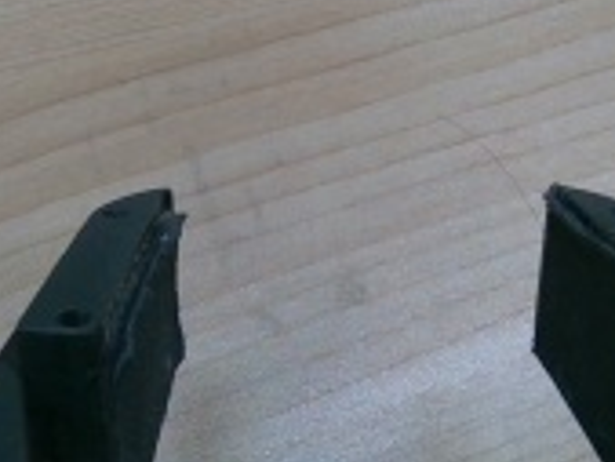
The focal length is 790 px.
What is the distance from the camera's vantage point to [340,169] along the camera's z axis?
158mm

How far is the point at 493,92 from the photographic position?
6.63 inches

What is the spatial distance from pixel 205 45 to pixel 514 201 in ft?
0.241

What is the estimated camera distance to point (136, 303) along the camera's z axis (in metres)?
0.082

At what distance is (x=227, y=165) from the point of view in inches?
6.21

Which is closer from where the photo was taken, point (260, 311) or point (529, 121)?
point (260, 311)

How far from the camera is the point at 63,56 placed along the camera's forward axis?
16.8 centimetres

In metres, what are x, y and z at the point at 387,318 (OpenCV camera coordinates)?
(0.014, 0.016, 0.144)

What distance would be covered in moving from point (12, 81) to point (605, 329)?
13.0 cm

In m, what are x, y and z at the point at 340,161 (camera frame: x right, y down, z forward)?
(0.006, -0.014, 0.159)

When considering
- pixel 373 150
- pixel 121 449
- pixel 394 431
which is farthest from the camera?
pixel 373 150

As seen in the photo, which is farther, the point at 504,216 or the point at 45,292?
the point at 504,216

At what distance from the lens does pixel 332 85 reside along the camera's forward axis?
16.7cm

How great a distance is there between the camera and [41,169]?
15.6 cm

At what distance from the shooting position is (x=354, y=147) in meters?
0.161

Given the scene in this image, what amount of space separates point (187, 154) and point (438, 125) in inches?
2.04

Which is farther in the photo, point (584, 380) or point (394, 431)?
point (394, 431)

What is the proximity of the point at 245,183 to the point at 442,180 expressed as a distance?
0.039 m

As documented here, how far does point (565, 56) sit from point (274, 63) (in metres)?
0.064

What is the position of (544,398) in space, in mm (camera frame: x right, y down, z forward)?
(41, 29, 139)

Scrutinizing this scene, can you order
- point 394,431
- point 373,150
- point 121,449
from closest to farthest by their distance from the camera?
point 121,449, point 394,431, point 373,150

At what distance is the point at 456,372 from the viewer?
0.461ft

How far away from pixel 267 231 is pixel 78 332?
0.083 metres
